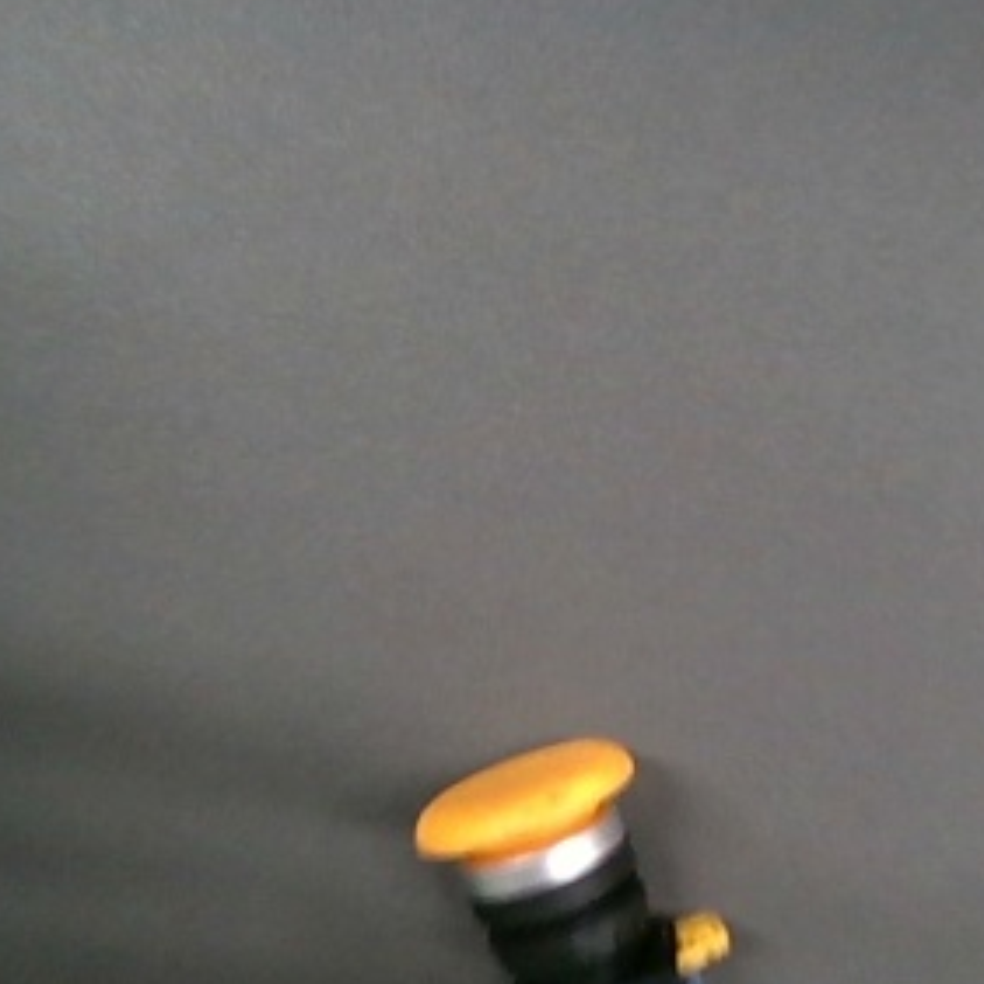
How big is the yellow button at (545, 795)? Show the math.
Actual size: about 3.9 cm
Opposite edges: (417, 847), (632, 761)
Size in pixels = sqrt((632 - 417)^2 + (847 - 761)^2) = 232 px
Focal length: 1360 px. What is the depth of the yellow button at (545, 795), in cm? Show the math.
Depth = focal length * actual size / size in pixels = 1360 * 3.9 / 232 = 22.9 cm
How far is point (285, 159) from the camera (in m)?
0.236
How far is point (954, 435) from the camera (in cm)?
24.3
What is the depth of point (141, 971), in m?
0.250
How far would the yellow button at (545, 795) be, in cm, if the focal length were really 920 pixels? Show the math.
Depth = focal length * actual size / size in pixels = 920 * 3.9 / 232 = 15.5 cm
